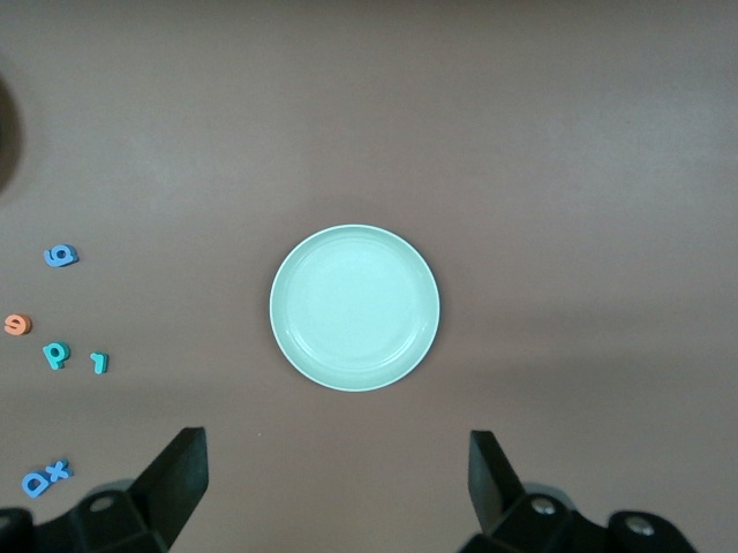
From the camera, how far is pixel <438, 491>?
(A) 35.2 centimeters
(B) 57.6 centimeters
B
How far is pixel <390, 494> from me, looking through this camera?
(A) 217.7 centimeters
(B) 57.7 centimeters
(C) 112.1 centimeters
B
What's the distance to pixel <662, 68> from the camera position?
(A) 51.1 centimeters
(B) 30.0 centimeters
A
What's the depth to pixel <457, 417>?
(A) 87.6 centimeters
(B) 36.3 centimeters
(C) 56.4 centimeters
C
Does pixel <617, 365> fall at a range of less than 40 centimeters from the camera?
(A) No
(B) Yes
A
From this vantage point, how far off is pixel <185, 61>?
(A) 20.9 centimeters
(B) 51.3 centimeters
(C) 32.7 centimeters
B
Camera-to-pixel <367, 316> range?
(A) 54.3 centimeters
(B) 113.8 centimeters
A
